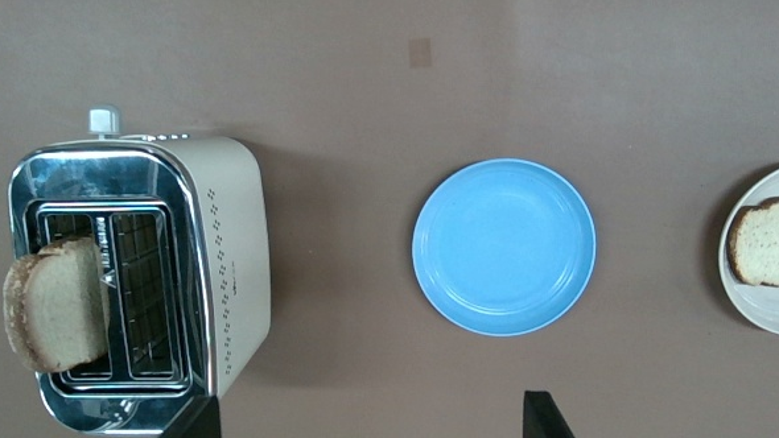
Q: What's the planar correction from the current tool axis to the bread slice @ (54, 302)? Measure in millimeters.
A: Left 257 millimeters; down 26 millimeters.
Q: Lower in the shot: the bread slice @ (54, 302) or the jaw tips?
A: The jaw tips.
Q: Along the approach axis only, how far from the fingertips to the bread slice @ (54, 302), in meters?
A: ~0.217 meters.
